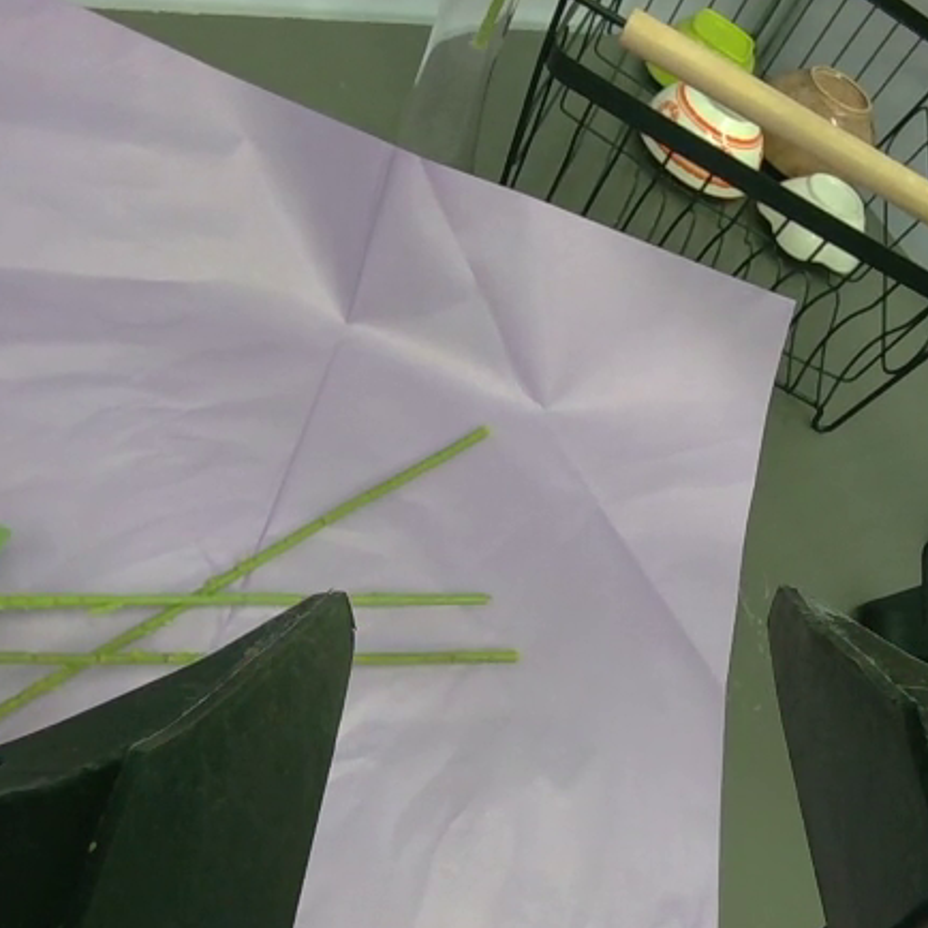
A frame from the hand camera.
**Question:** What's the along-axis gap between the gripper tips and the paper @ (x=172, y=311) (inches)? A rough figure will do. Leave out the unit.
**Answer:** 11

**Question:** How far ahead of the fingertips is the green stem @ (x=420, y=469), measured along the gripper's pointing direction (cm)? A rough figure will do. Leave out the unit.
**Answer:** 24

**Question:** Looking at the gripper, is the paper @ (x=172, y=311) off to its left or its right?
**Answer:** left

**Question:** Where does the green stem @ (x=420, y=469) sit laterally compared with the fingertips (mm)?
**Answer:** left 77

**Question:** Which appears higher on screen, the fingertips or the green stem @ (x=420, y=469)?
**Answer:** the green stem @ (x=420, y=469)

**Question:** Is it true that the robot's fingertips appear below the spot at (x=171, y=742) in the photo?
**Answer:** no

